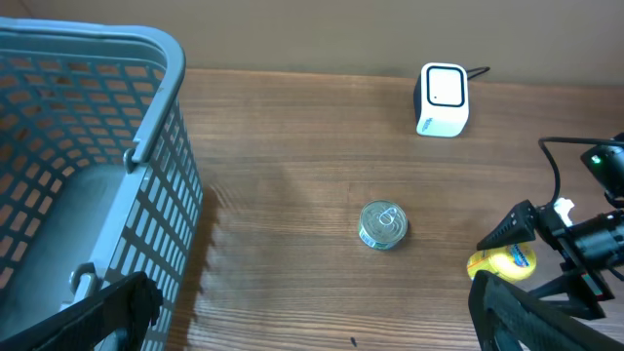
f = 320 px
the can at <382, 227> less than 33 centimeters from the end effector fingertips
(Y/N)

N.

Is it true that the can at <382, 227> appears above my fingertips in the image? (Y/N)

Y.

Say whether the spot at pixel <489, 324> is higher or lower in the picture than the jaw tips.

Lower.

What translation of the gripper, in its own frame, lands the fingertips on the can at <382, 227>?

11.0 centimeters right / 21.8 centimeters down / 33.9 centimeters forward.

